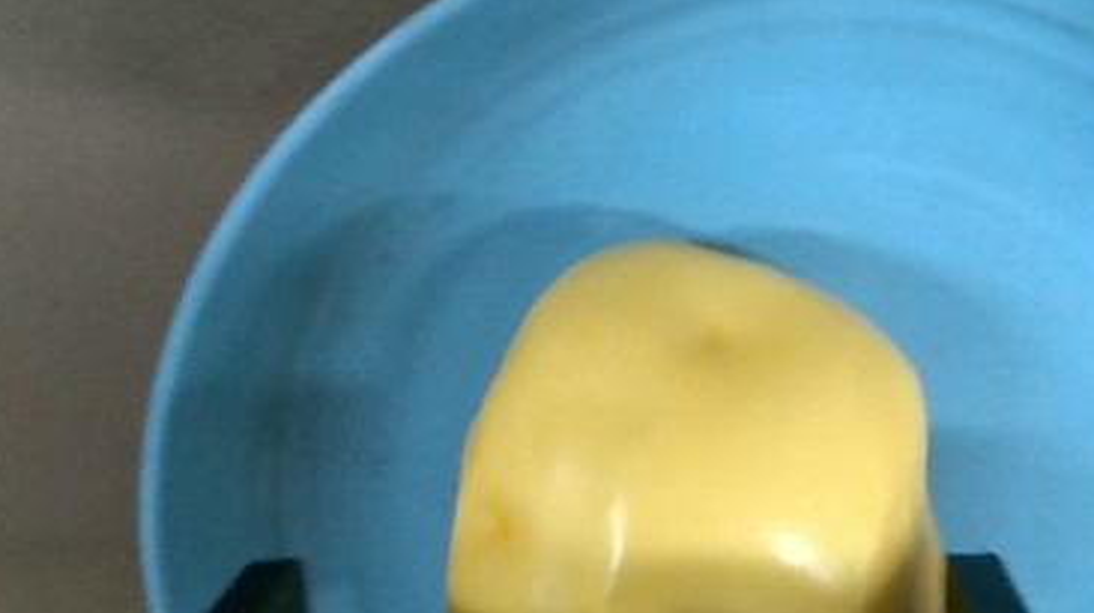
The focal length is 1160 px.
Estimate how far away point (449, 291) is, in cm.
17.6
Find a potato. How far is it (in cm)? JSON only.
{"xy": [685, 557], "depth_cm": 13.8}
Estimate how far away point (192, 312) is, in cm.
16.7
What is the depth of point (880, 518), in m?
0.144
